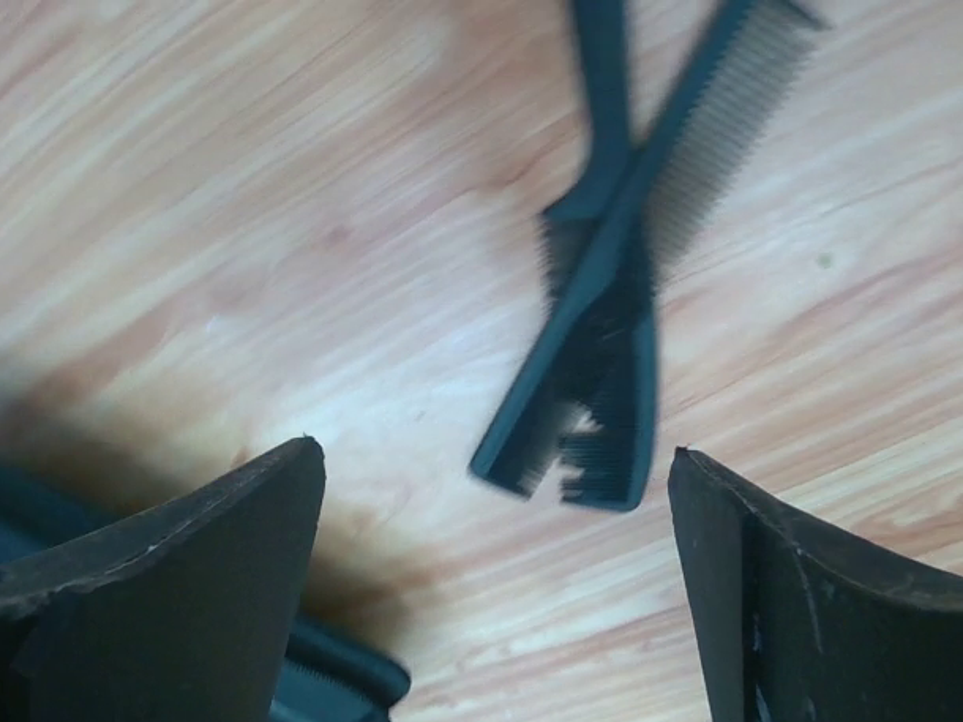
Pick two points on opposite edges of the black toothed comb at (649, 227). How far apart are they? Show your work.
Real span ≈ 15.3 cm
Edge pixels: (589, 505), (685, 65)
Span in the image = √((685 - 589)² + (505 - 65)²) = 450 px
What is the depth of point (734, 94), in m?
0.193
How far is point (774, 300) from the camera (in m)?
0.217
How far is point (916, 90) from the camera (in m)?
0.187
